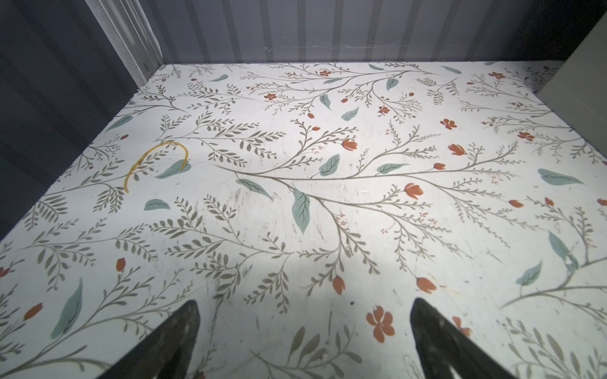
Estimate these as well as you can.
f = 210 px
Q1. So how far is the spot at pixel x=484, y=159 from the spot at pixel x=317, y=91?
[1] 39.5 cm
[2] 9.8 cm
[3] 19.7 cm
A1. [3] 19.7 cm

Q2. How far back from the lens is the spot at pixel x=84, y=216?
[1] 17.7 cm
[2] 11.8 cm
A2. [1] 17.7 cm

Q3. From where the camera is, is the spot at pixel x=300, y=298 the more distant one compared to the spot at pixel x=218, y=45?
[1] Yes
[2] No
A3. [2] No

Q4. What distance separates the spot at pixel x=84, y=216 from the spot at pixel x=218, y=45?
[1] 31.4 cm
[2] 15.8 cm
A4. [1] 31.4 cm

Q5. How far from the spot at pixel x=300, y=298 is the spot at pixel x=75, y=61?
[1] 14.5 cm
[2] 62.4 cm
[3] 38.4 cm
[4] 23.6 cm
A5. [3] 38.4 cm

